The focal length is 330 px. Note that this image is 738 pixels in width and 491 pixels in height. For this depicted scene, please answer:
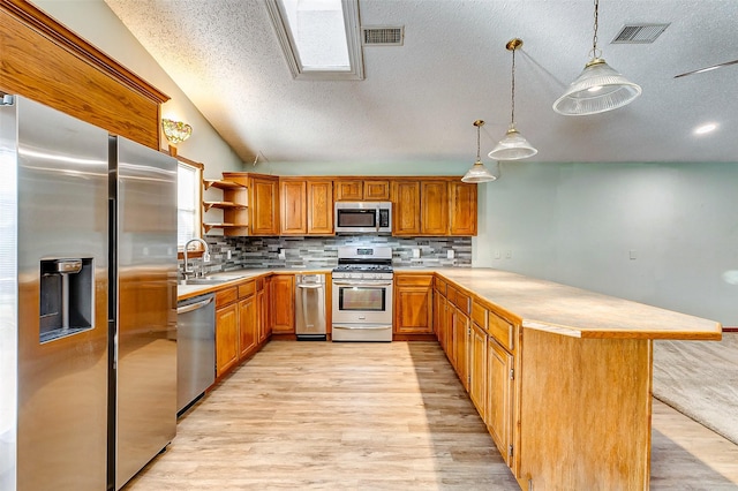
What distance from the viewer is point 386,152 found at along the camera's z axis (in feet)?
14.8

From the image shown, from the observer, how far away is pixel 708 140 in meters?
4.02

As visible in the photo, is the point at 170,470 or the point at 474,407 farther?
the point at 474,407

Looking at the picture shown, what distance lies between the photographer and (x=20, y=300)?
1.15m

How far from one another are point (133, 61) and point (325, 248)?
2.95 metres

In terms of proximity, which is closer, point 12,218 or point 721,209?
point 12,218

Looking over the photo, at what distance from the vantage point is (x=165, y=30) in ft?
8.67

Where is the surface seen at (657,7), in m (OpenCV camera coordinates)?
(1.99, -1.64, 2.26)

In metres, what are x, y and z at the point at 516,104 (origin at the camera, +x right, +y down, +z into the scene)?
(1.52, -1.46, 3.39)

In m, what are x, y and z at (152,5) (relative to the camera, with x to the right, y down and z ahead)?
(-1.60, -1.78, 2.44)

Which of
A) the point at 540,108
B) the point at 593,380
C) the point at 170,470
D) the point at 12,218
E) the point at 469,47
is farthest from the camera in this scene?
the point at 540,108

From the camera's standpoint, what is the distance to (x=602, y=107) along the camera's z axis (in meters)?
1.89

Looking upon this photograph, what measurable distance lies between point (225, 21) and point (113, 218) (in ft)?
6.09

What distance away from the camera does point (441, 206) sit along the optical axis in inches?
175

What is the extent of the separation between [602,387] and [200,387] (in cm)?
264

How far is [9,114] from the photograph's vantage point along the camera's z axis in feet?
3.72

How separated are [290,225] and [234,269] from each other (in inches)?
37.1

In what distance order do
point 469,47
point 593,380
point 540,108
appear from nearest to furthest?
1. point 593,380
2. point 469,47
3. point 540,108

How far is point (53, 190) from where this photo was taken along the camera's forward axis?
1263 millimetres

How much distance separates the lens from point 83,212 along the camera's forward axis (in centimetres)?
140

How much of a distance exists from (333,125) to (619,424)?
3.60 metres

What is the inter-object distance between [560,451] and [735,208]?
17.9 feet
